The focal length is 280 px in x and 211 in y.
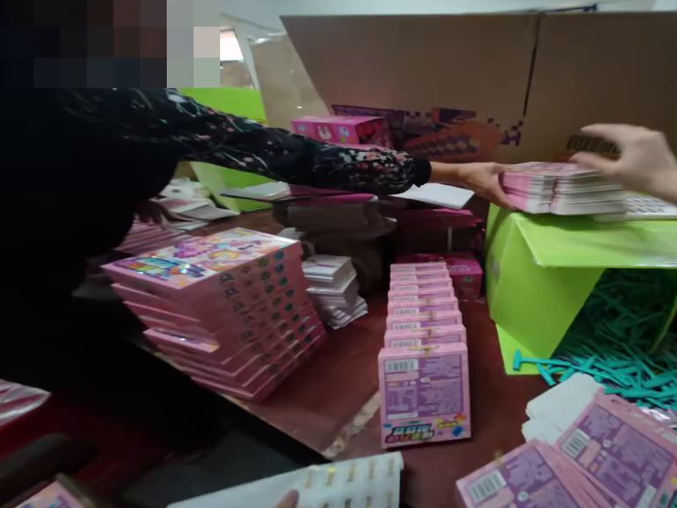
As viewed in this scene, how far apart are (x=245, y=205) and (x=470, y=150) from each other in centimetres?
129.0

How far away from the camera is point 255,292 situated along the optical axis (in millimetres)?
538

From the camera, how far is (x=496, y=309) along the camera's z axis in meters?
0.57

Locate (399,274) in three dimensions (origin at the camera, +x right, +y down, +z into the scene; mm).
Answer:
(129, 60, 630)

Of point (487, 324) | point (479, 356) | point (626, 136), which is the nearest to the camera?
point (626, 136)

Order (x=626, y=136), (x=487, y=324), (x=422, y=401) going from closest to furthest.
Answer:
1. (x=626, y=136)
2. (x=422, y=401)
3. (x=487, y=324)

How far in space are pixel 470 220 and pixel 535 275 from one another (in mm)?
391

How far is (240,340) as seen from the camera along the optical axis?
1.798 feet

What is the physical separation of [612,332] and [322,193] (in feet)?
2.44

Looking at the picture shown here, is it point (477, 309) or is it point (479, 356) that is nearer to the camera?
point (479, 356)

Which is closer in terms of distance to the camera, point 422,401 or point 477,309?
point 422,401

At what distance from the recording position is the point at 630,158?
20.6cm

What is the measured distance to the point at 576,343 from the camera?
469 mm

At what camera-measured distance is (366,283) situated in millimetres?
774

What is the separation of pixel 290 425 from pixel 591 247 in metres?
0.62

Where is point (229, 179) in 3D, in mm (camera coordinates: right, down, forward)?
(-449, -451, 1608)

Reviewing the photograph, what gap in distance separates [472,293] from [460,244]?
20.7 cm

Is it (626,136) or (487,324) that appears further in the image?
(487,324)

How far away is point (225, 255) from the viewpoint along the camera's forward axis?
517 millimetres

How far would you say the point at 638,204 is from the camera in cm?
37.6

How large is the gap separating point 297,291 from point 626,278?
726 millimetres

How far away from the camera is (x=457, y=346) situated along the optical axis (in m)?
0.41

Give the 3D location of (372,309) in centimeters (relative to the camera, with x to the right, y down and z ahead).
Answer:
(8.7, 19.1, 77.0)
